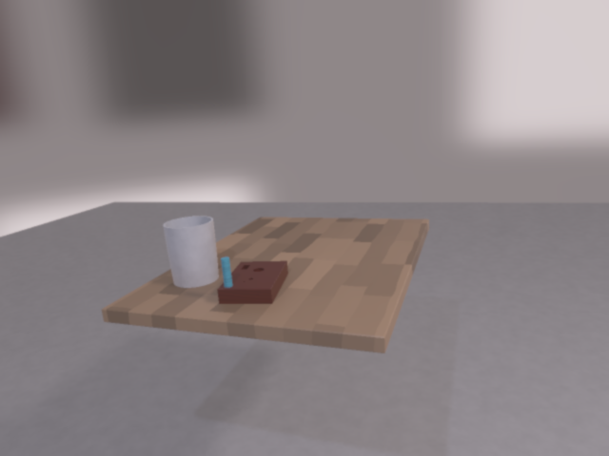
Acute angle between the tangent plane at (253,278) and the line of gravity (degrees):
90
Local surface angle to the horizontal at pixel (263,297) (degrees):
90
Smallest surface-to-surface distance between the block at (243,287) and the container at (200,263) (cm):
4.8
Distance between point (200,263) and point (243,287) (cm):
14.5
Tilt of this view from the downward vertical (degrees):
75
